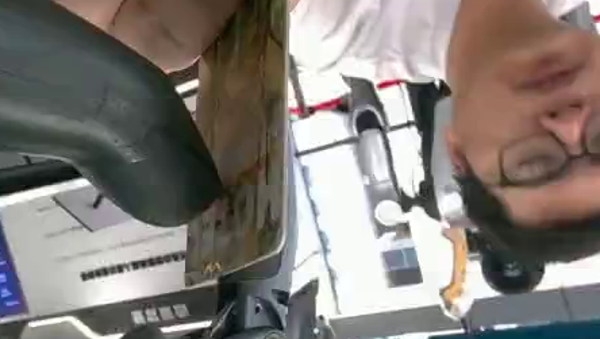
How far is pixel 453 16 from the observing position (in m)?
0.67

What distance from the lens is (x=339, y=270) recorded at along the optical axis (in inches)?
234.40

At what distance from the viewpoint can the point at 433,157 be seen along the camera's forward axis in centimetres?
177.2

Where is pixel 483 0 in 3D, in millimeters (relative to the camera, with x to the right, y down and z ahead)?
(184, -172, 658)

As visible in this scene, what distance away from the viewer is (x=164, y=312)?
568.2 cm

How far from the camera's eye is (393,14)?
0.66m

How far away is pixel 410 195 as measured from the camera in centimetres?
188.5

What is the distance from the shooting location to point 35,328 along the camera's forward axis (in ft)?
20.26

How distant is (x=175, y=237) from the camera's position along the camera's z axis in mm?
5568

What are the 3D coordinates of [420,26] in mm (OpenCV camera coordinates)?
(125, -151, 670)

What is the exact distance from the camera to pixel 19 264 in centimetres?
613.9
